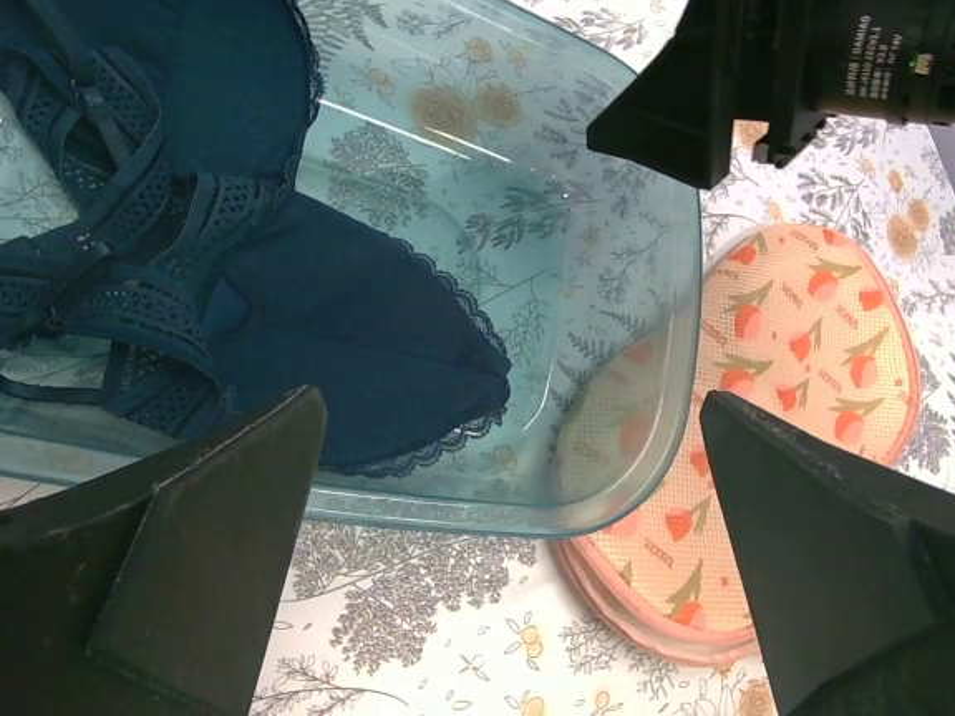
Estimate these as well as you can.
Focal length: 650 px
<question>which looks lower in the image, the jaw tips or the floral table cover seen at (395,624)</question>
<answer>In the image, the floral table cover seen at (395,624) appears lower than the jaw tips.</answer>
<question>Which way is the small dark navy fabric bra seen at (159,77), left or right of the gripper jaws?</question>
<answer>Left for the small dark navy fabric bra seen at (159,77).</answer>
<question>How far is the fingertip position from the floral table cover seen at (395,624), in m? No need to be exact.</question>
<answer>Roughly 0.22 meters.</answer>
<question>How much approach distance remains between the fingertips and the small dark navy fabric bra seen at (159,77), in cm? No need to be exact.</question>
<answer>I'd say 18 centimeters.</answer>
